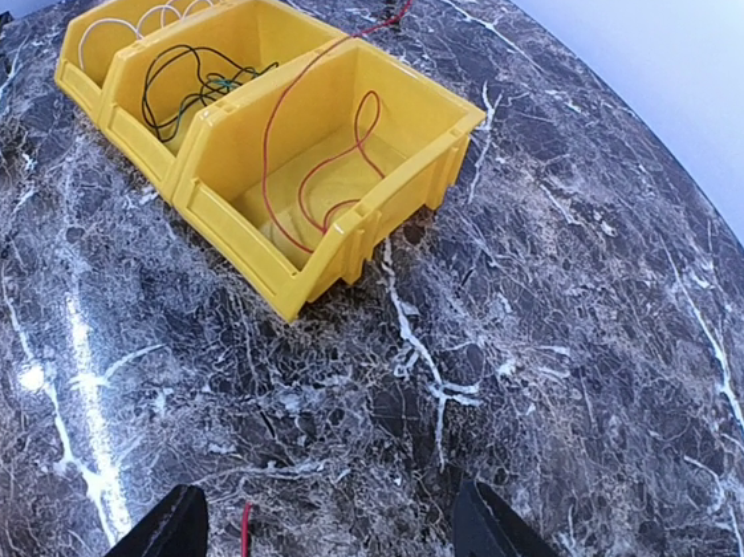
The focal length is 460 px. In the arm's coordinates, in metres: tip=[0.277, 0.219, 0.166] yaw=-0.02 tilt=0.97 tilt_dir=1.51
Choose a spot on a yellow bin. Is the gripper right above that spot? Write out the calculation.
Yellow bin: pixel (206, 171)
Spot straight below the gripper: (315, 512)
Gap right in the picture ≈ -0.073 m
Gap up in the picture ≈ 0.199 m
Picture right, in the arm's axes = (cos(yaw), sin(yaw)) = (cos(-0.02), sin(-0.02)) = (1.000, -0.020)
Picture up, in the arm's axes = (-sin(yaw), cos(yaw)) = (0.020, 1.000)
Move = gap right · picture right + gap up · picture up = -0.073 · (1.000, -0.020) + 0.199 · (0.020, 1.000) = (-0.069, 0.200) m
New position = tip + move = (0.277, 0.219) + (-0.069, 0.200) = (0.208, 0.419) m
Distance to move = √((-0.069)² + 0.200²) = 0.212 m
Lined up (within 0.02 m)? 0.212 ≥ 0.02, so no
